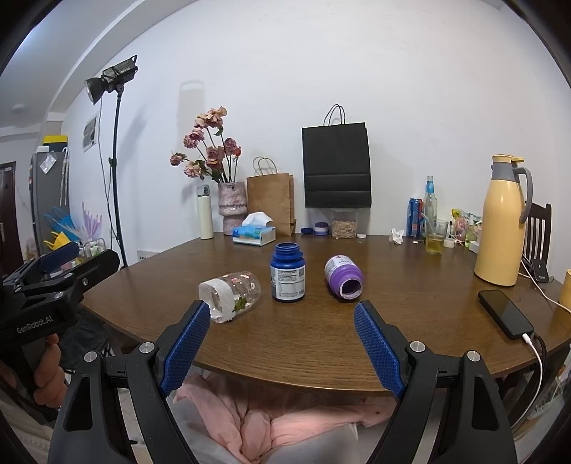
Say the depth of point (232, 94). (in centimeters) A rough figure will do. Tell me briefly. Seen from the camera, point (232, 94) lies at a depth of 91 cm.
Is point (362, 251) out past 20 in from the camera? Yes
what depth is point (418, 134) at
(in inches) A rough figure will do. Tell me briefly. From the lens, point (418, 134) is about 28 in away.
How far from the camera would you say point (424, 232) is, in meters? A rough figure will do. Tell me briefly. Seen from the camera, point (424, 232) lies at a depth of 0.75 m.
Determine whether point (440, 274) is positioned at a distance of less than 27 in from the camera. Yes
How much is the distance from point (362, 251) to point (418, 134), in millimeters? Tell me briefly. Measured in 3D, the distance from point (362, 251) to point (418, 134) is 571 mm.
